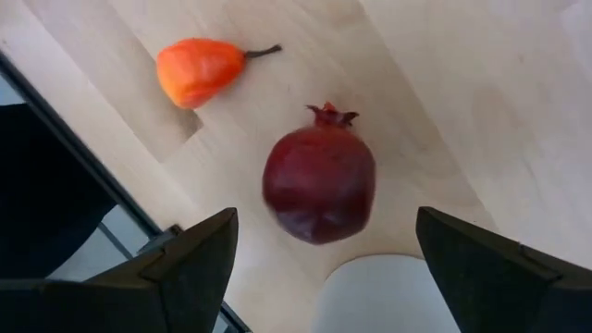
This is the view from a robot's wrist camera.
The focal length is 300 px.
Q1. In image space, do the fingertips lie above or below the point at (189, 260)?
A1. In the frame, the fingertips are above the point at (189, 260).

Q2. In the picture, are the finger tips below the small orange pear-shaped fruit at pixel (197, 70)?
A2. Yes.

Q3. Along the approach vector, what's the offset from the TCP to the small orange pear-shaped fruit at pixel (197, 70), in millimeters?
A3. The small orange pear-shaped fruit at pixel (197, 70): 24 mm.

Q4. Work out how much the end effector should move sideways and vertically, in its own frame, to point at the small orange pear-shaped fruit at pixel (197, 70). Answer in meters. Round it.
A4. Aligning the claw with the small orange pear-shaped fruit at pixel (197, 70) in the end effector's frame takes 0.05 m to the left and 0.05 m up.

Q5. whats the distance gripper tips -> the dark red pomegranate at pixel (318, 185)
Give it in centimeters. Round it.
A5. The fingertips are 2 cm from the dark red pomegranate at pixel (318, 185).

